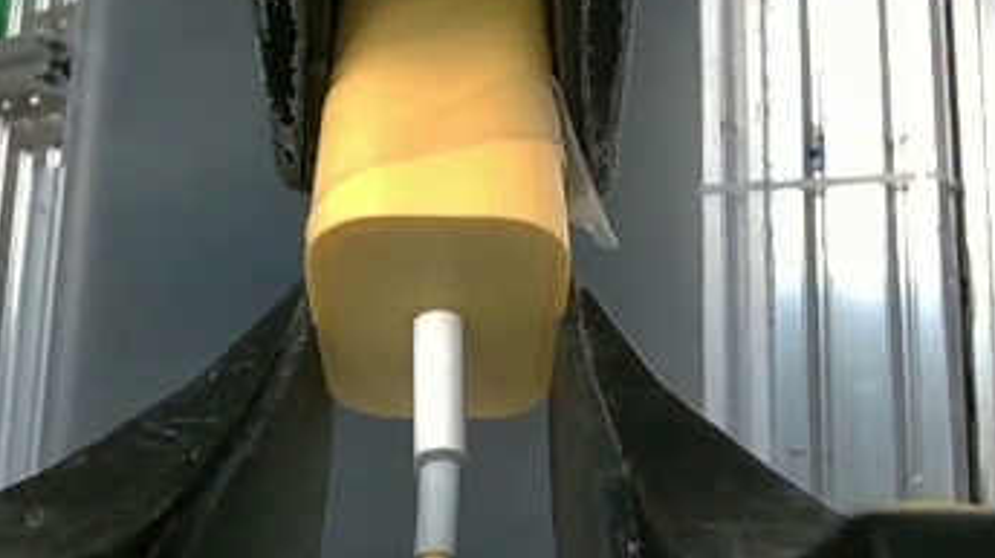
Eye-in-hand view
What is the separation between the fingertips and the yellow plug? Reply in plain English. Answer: The yellow plug is 1.6 in away.
